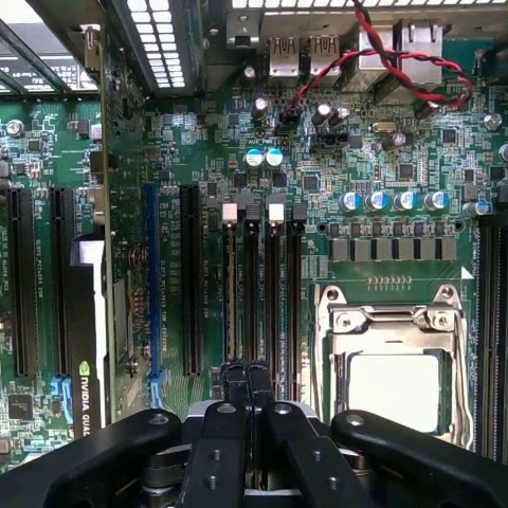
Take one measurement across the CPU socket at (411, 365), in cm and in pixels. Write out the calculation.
Real size: about 7.3 cm
Edges: (315, 366), (465, 365)
Size in pixels = sqrt((465 - 315)^2 + (366 - 365)^2) = 150 px
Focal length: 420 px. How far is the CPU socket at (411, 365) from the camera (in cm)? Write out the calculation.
Depth = focal length * real size / size in pixels = 420 * 7.3 / 150 = 20.4 cm
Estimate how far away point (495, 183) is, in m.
0.201
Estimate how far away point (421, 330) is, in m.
0.199
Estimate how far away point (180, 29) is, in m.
0.135
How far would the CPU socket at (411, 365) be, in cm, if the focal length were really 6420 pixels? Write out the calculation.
Depth = focal length * real size / size in pixels = 6420 * 7.3 / 150 = 312.4 cm
